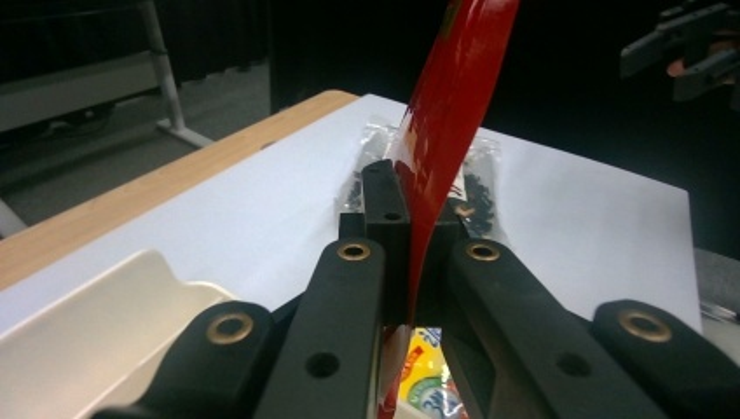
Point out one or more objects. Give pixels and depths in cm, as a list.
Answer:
- glossy red foil pouch (454,114): 7.2 cm

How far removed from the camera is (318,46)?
146.0 cm

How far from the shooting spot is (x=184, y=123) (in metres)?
1.874

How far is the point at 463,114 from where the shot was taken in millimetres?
71

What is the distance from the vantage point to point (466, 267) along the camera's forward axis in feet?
0.240

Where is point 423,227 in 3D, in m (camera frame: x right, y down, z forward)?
(0.011, 0.004, 0.081)

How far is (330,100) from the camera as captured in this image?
70.8cm

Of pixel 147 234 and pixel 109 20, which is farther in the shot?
pixel 109 20

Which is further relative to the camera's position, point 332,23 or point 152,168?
point 152,168

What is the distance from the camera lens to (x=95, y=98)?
60.54 inches

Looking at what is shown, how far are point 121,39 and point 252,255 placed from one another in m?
2.014

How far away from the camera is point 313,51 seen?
58.80 inches

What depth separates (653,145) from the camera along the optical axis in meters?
0.769

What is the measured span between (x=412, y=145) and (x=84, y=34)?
7.190 ft

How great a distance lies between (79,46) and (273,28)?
0.971m

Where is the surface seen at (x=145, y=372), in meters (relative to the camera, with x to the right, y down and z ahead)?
(-0.124, 0.090, 0.207)

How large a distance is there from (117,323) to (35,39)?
1.987 metres

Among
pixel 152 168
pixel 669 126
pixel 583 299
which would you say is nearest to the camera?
pixel 583 299
